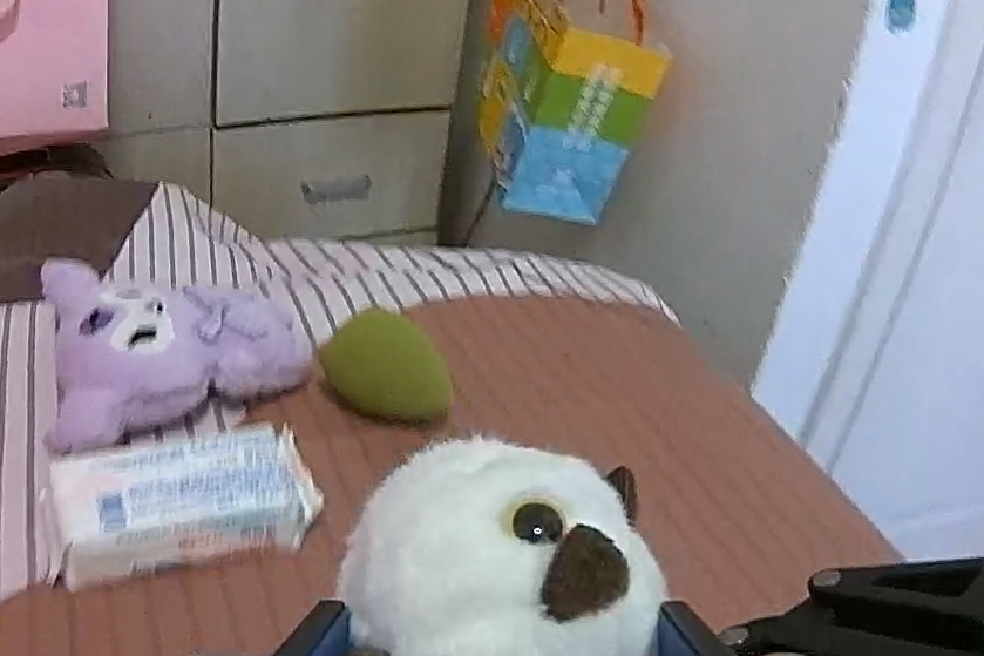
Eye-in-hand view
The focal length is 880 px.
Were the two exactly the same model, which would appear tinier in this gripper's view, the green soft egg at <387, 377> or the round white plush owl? the green soft egg
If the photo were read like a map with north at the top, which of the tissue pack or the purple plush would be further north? the purple plush
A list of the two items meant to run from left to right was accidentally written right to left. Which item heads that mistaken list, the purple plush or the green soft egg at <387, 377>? the green soft egg
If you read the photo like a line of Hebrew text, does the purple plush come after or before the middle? after
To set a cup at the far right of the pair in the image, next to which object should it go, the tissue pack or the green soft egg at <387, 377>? the green soft egg
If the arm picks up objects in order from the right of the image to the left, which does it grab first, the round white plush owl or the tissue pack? the round white plush owl
